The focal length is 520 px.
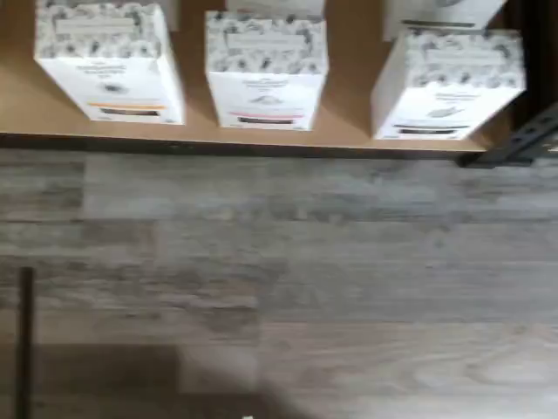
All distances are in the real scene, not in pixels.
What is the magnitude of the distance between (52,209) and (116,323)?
0.608 ft

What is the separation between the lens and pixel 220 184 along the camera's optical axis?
2.514 ft

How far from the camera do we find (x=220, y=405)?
0.715 meters

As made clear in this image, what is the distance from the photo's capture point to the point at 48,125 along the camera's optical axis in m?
0.691

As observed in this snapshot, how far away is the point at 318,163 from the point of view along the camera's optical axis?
30.63 inches

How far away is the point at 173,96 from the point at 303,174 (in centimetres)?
23.4

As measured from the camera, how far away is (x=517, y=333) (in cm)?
74.9

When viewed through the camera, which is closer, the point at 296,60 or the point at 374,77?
the point at 296,60

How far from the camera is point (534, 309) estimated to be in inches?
29.78

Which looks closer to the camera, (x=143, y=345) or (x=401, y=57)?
(x=401, y=57)

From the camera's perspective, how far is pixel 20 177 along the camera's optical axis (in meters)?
0.750

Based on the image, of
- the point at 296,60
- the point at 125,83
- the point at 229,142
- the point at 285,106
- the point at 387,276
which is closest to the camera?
the point at 296,60

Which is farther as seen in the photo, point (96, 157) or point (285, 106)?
point (96, 157)

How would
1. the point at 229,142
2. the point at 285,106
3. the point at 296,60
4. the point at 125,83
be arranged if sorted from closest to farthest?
the point at 296,60 < the point at 125,83 < the point at 285,106 < the point at 229,142

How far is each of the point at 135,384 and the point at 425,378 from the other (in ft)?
1.305

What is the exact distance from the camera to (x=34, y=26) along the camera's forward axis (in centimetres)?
71.7

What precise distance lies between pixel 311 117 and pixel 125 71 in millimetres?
228

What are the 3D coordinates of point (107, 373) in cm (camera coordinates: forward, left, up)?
(71.7, 24.2, -20.8)

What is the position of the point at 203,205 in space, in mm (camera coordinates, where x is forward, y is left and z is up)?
(760, 120, 20)

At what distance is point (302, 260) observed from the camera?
29.60 inches

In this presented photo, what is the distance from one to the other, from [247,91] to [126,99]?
0.152m

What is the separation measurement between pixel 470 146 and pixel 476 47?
201mm

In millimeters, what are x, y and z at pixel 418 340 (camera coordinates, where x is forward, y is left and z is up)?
(740, -186, -170)
